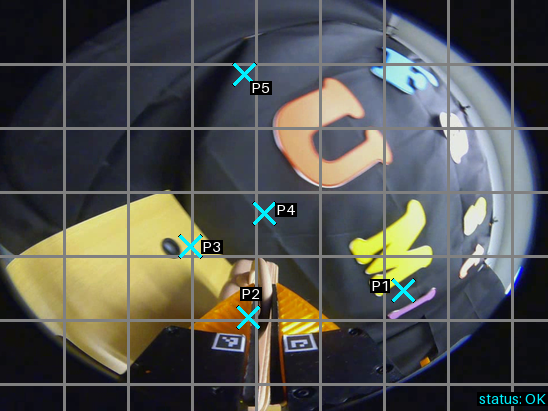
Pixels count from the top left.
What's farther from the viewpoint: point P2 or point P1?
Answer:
Point P1
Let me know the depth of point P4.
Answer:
46.4 centimetres
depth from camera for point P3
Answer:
40.6 centimetres
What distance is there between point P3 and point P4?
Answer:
21.4 centimetres
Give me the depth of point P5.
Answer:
31.6 centimetres
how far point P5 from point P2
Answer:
48.5 centimetres
